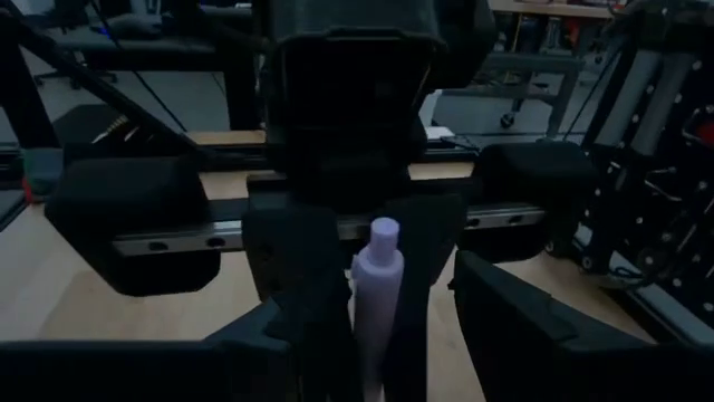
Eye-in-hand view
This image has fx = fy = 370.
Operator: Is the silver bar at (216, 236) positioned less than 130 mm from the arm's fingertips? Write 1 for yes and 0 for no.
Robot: 1
